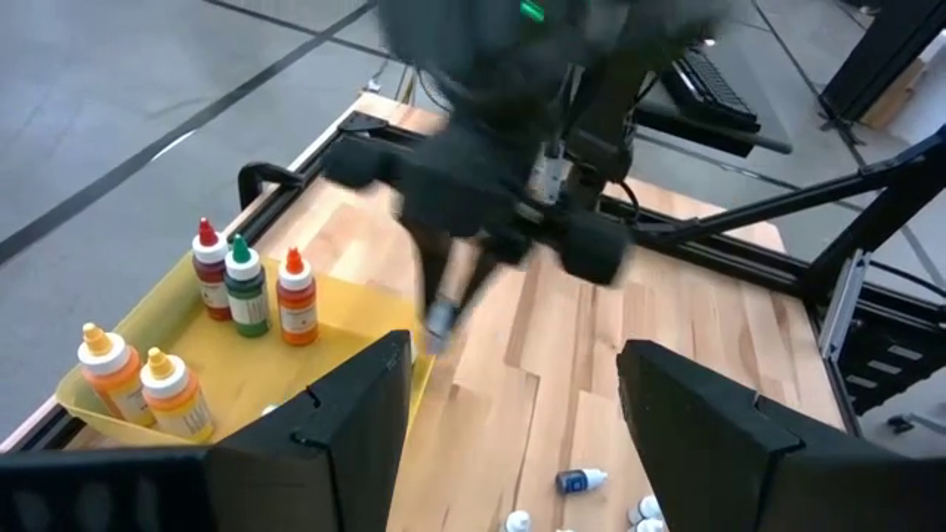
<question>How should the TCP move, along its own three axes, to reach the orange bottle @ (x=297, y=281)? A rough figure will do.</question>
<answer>You'd move 17cm to the left, 10cm down and 29cm forward.</answer>
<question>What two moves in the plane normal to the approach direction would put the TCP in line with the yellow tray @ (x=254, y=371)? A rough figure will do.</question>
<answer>Adjust 22cm to the left and 19cm down.</answer>
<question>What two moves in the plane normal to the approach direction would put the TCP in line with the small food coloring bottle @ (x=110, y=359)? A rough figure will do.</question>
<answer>Adjust 26cm to the left and 11cm down.</answer>
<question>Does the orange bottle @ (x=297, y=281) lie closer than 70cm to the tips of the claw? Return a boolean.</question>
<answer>true</answer>
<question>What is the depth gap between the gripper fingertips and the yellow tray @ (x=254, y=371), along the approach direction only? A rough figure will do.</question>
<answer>29cm forward.</answer>
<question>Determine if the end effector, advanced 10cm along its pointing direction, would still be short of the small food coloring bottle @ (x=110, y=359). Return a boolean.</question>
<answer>true</answer>
